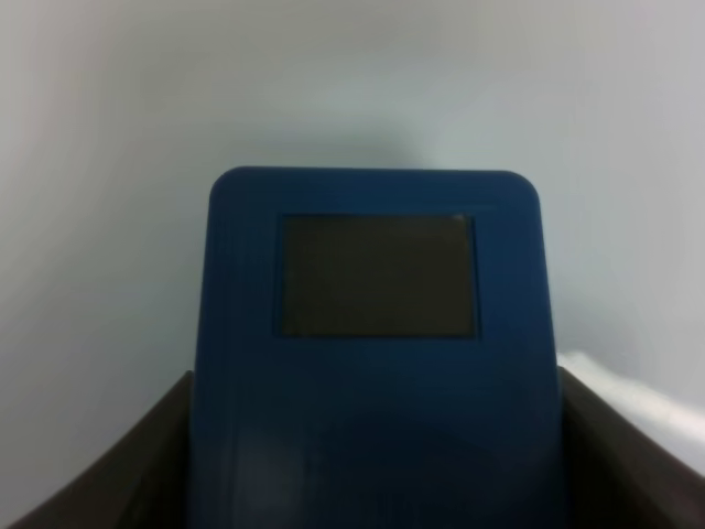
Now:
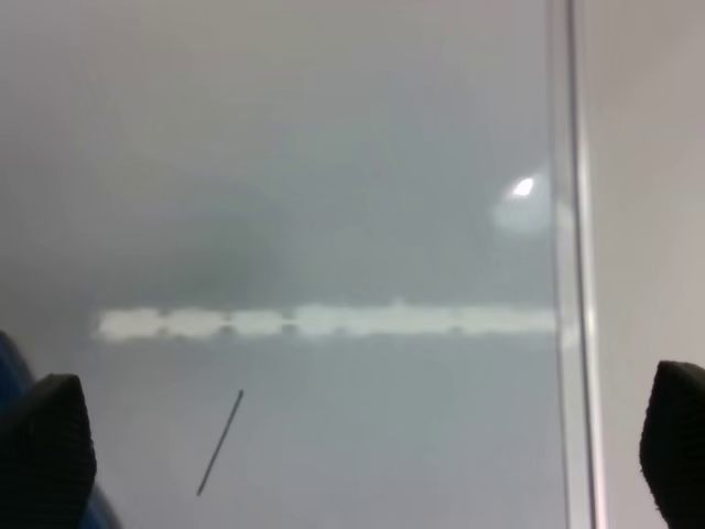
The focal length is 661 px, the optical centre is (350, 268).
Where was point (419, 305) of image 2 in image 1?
out of view
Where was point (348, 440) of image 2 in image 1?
out of view
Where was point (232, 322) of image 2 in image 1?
out of view
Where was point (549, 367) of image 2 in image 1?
out of view
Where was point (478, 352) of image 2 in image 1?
out of view
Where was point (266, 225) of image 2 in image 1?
out of view
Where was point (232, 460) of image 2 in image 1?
out of view
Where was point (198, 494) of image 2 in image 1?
out of view
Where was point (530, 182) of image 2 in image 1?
out of view
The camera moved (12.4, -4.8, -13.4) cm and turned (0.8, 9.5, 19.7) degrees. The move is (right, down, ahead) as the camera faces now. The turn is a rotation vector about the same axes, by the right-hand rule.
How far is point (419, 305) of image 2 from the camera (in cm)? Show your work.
Match in image 1: out of view, so can't triangulate
Estimated depth ≈ 30.4 cm
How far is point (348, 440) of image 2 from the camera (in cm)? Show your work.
Match in image 1: out of view, so can't triangulate
Estimated depth ≈ 28.9 cm
